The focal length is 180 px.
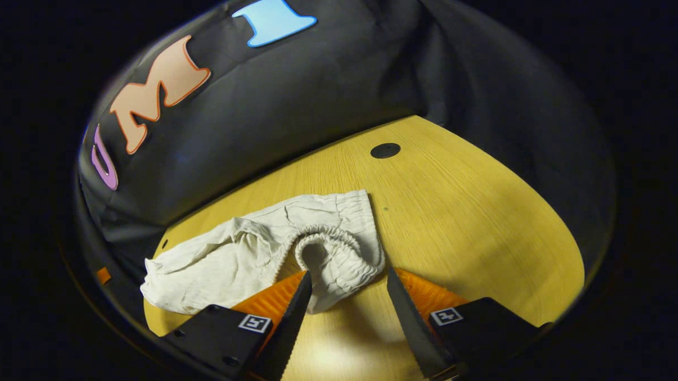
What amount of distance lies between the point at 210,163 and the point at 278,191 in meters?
0.226

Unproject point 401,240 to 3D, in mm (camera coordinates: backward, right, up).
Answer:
(-158, 60, -54)

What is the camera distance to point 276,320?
0.215 ft

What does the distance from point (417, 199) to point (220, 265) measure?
29.2 cm

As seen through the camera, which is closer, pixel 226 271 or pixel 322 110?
pixel 226 271

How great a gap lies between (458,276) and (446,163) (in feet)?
0.574

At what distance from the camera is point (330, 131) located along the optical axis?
0.395 metres

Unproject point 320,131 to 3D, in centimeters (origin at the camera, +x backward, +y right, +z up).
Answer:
(-38.9, -4.4, 15.2)

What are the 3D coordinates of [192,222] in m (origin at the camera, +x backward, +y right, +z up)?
(-0.412, -0.458, -0.107)

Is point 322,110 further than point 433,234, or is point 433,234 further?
point 322,110

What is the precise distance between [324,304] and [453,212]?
16.0 centimetres

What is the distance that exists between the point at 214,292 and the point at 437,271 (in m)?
0.269

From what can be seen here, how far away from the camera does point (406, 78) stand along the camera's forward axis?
12.64 inches

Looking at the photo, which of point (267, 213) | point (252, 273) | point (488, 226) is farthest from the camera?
point (267, 213)

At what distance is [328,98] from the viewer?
335mm

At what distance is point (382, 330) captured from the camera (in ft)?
0.318

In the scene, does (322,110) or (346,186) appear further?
(322,110)

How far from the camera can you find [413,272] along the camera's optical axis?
129 millimetres

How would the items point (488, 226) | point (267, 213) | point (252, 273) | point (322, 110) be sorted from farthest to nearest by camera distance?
1. point (322, 110)
2. point (267, 213)
3. point (252, 273)
4. point (488, 226)

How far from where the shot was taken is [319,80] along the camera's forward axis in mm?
302

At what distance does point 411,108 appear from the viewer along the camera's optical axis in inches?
15.00

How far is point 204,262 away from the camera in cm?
22.0

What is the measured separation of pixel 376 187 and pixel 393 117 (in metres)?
0.273
